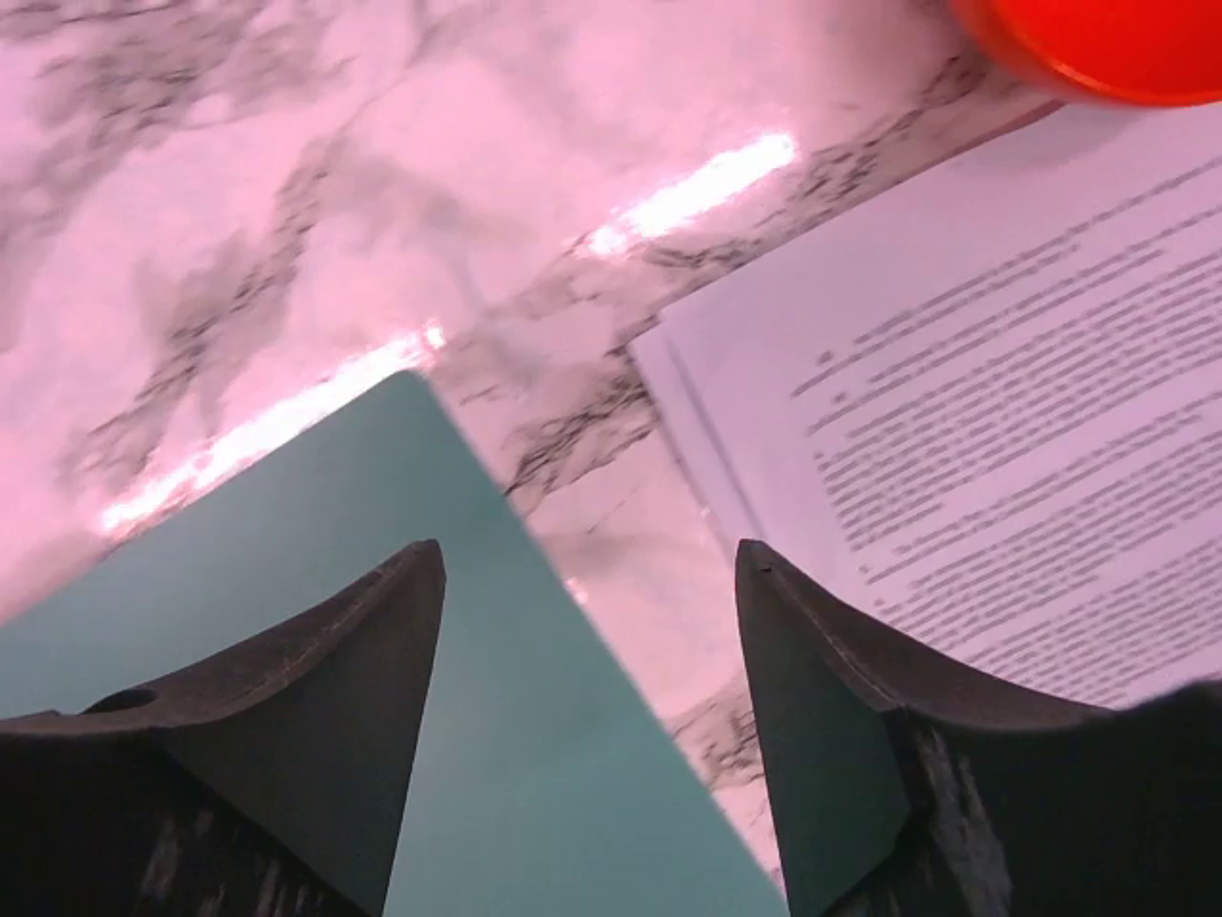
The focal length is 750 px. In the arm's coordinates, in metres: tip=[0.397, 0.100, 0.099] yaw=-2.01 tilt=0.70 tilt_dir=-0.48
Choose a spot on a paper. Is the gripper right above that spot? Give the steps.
Paper: pixel (951, 400)
Spot straight below the gripper: (586, 478)
Error right in the image: about 0.114 m
Error up in the image: about 0.023 m
Image right, in the arm's axes = (cos(yaw), sin(yaw)) = (cos(-2.01), sin(-2.01)) = (-0.425, -0.905)
Image up, in the arm's axes = (-sin(yaw), cos(yaw)) = (0.905, -0.425)
Move = error right * image right + error up * image up = 0.114 * (-0.425, -0.905) + 0.023 * (0.905, -0.425) = (-0.028, -0.113) m
New position = tip + move = (0.397, 0.100) + (-0.028, -0.113) = (0.369, -0.013) m
Distance to move = sqrt((-0.028)^2 + (-0.113)^2) = 0.116 m
Lined up (within 0.02 m)? 0.116 >= 0.02, so no
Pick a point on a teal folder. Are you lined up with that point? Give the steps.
Teal folder: pixel (554, 801)
Spot straight below the gripper: (586, 478)
Error right in the image: about -0.013 m
Error up in the image: about -0.113 m
Image right, in the arm's axes = (cos(yaw), sin(yaw)) = (cos(-2.01), sin(-2.01)) = (-0.425, -0.905)
Image up, in the arm's axes = (-sin(yaw), cos(yaw)) = (0.905, -0.425)
Move = error right * image right + error up * image up = -0.013 * (-0.425, -0.905) + (-0.113) * (0.905, -0.425) = (-0.097, 0.060) m
New position = tip + move = (0.397, 0.100) + (-0.097, 0.060) = (0.300, 0.160) m
Distance to move = sqrt((-0.097)^2 + 0.060^2) = 0.114 m
Lined up (within 0.02 m)? 0.114 >= 0.02, so no
